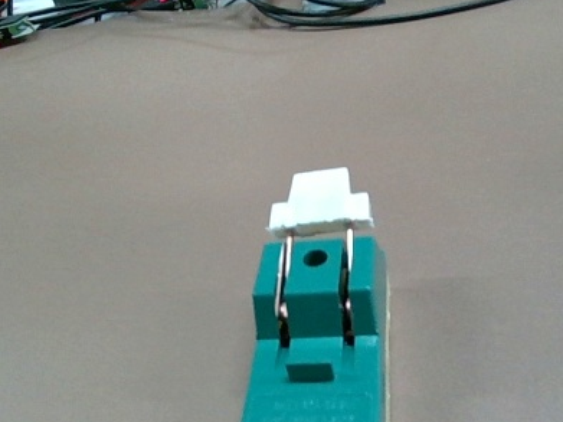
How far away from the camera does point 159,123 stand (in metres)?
0.416

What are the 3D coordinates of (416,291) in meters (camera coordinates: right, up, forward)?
(0.058, -0.034, 0.233)

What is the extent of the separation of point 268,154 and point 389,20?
0.205 metres

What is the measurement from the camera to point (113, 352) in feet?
0.798

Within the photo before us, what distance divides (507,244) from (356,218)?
0.287 ft

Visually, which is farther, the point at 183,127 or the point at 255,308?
the point at 183,127

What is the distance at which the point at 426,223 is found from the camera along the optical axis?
26.6cm

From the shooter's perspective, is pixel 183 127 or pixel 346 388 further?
pixel 183 127

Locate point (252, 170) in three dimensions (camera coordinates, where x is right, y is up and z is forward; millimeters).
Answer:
(-17, 23, 338)

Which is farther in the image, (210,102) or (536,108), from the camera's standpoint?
(210,102)

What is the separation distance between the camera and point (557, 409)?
0.175 m

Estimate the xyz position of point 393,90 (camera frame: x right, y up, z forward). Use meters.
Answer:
(0.077, 0.082, 0.385)

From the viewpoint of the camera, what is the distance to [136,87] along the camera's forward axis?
479 millimetres

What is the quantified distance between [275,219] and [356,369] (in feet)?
0.217

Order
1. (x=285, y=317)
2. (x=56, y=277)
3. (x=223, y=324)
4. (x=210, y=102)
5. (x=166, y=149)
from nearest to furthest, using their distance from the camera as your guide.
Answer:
1. (x=285, y=317)
2. (x=223, y=324)
3. (x=56, y=277)
4. (x=166, y=149)
5. (x=210, y=102)

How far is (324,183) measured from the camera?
0.713ft

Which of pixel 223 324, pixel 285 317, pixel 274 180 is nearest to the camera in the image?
pixel 285 317

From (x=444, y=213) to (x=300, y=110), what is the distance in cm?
15.1

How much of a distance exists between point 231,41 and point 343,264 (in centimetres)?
37.5

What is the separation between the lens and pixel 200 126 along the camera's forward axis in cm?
39.8

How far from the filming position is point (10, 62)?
597 mm

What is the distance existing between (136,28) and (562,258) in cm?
50.3

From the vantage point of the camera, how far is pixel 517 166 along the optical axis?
0.288 meters
